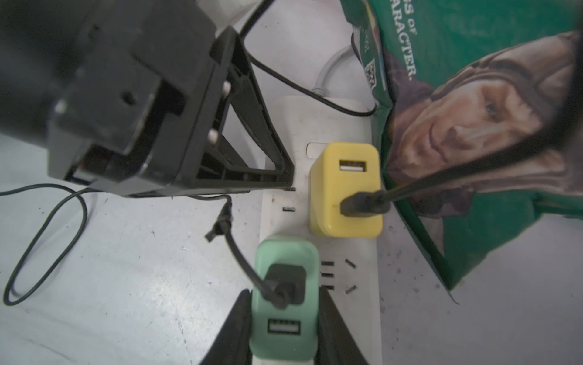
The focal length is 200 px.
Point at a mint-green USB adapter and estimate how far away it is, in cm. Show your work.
Position in the image: (284, 345)
Endpoints: (252, 296), (318, 299)
Size in pixels = sqrt((318 - 252)^2 + (299 - 296)^2) = 66 px
Actual size: about 2.5 cm
Distance from the camera = focal length * actual size / size in pixels = 200 * 2.5 / 66 = 7.6 cm
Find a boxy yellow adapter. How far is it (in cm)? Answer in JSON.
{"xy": [328, 189], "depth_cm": 9.2}
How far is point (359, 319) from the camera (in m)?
0.118
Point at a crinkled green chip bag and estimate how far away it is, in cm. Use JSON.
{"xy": [504, 31], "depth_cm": 8.8}
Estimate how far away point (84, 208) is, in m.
0.157
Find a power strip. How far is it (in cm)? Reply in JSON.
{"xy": [284, 227], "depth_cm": 14.0}
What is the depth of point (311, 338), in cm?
7.3
